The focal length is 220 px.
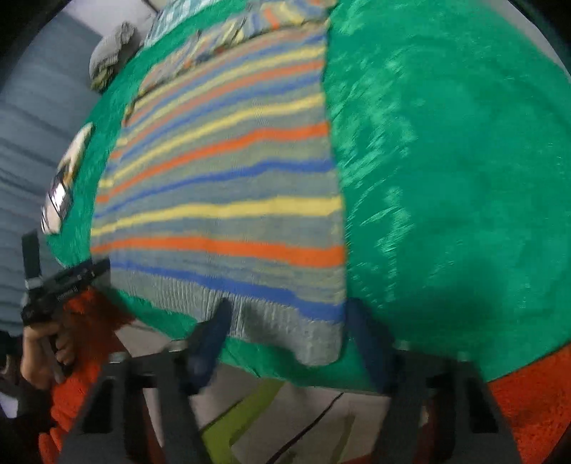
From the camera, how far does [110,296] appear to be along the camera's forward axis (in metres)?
0.187

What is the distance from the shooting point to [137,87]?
317 mm

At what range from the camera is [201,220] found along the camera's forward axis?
14.1 centimetres

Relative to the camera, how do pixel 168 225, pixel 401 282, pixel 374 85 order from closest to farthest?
pixel 401 282
pixel 374 85
pixel 168 225

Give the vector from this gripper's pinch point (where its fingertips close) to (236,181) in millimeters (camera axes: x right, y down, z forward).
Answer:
(-35, -77, 7)

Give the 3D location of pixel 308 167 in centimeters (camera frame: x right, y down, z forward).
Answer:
(1.1, -4.4, 12.1)

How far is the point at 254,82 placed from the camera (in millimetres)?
153

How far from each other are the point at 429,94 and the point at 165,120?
26.1 centimetres

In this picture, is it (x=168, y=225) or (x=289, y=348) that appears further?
(x=168, y=225)

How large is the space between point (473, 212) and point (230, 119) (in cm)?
18.0

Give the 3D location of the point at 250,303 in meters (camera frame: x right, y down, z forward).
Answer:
(-0.022, 0.033, 0.120)

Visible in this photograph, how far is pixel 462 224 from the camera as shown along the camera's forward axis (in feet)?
0.291

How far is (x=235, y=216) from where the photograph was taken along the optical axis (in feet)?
0.432

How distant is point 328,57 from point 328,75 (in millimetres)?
31

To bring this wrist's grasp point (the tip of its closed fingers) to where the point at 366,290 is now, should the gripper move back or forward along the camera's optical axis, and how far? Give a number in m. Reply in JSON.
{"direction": "back", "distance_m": 0.027}

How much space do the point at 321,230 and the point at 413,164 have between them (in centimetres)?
6.6

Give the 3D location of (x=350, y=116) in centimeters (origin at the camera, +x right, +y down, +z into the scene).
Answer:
(4.0, -8.3, 12.1)

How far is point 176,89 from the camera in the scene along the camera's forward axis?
0.693 ft

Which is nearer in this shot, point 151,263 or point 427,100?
point 427,100

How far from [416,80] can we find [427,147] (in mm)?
66

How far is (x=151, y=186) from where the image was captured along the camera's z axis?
17.5cm

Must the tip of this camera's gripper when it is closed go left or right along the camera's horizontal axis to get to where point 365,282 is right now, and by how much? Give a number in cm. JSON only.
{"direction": "right", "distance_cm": 3.6}

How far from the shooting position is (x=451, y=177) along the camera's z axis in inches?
3.69

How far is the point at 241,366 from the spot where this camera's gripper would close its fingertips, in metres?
0.056

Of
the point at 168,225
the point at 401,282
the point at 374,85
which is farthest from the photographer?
the point at 168,225

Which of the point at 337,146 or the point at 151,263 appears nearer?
the point at 337,146

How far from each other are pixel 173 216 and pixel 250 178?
7.1 cm
